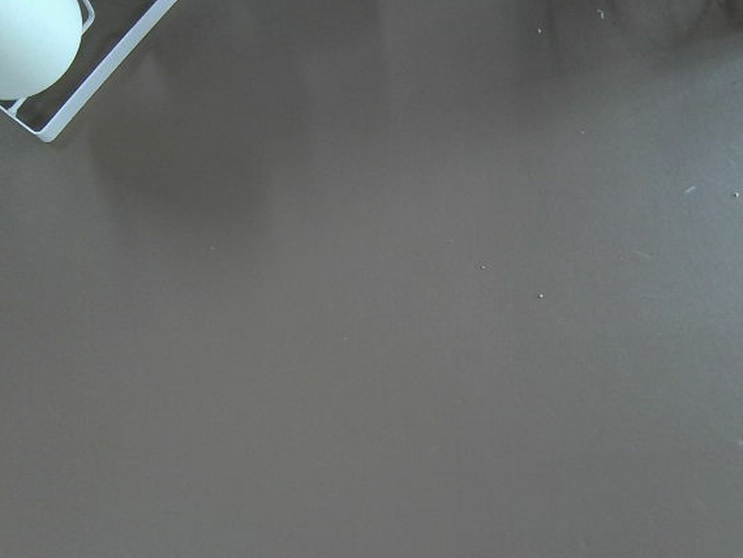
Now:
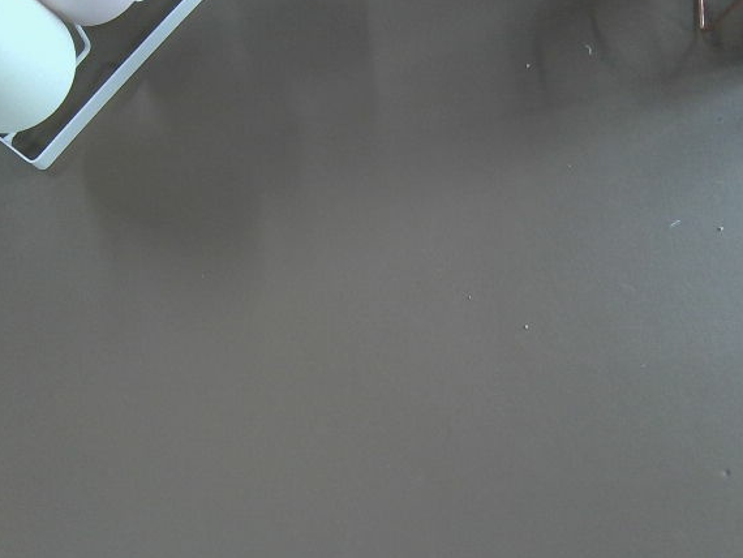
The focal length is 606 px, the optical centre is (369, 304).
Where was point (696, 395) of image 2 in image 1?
[713, 363]
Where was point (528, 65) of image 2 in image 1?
[539, 31]
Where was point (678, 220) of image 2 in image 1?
[693, 187]
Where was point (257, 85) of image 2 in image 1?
[264, 54]
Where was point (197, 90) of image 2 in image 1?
[203, 60]
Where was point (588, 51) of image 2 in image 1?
[600, 16]
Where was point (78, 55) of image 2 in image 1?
[84, 22]
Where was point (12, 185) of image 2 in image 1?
[17, 158]
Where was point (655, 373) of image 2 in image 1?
[671, 341]
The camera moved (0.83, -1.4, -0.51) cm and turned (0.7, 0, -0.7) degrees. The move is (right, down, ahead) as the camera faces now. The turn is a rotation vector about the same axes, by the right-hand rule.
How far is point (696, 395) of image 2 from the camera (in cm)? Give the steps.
In image 1: (713, 363)
Lens distortion: small
Without the rotation = (713, 363) rotated by (-0.7, 0, 0.7) degrees = (713, 375)
Disparity in y = 375 - 395 = -20 px
Pixels from centre = 375 - 304 = 71 px
Depth = (focal length * move down - pixels from centre * move ahead) / disparity = (606 * (-1.4) - 71 * (-0.51)) / (-20) = (-848.4 - (-36.21)) / (-20) = -812.19 / (-20) = 40.6 cm
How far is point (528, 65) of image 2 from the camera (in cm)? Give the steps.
In image 1: (539, 31)
Lens distortion: small
Without the rotation = (539, 31) rotated by (-0.7, 0, 0.7) degrees = (541, 42)
Disparity in y = 42 - 65 = -23 px
Pixels from centre = 42 - 304 = -262 px
Depth = (focal length * move down - pixels from centre * move ahead) / disparity = (606 * (-1.4) - (-262) * (-0.51)) / (-23) = (-848.4 - 133.62) / (-23) = -982.02 / (-23) = 42.7 cm
